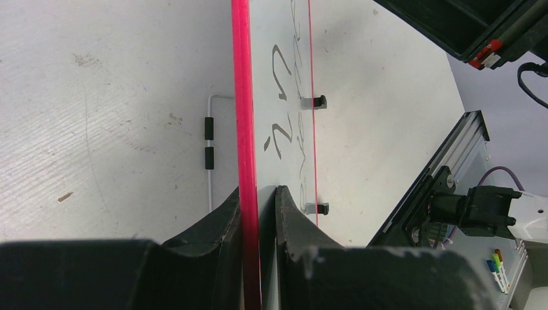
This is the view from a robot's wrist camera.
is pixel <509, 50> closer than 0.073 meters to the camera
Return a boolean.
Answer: False
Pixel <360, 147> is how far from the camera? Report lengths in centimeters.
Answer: It's about 46.9 centimeters away.
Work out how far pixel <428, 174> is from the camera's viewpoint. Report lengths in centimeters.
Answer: That's 57.9 centimeters.
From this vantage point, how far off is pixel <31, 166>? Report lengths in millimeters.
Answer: I'd say 243 millimeters.
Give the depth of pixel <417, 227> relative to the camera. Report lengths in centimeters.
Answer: Approximately 55.3 centimeters.
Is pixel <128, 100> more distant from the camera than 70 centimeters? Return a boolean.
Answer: False
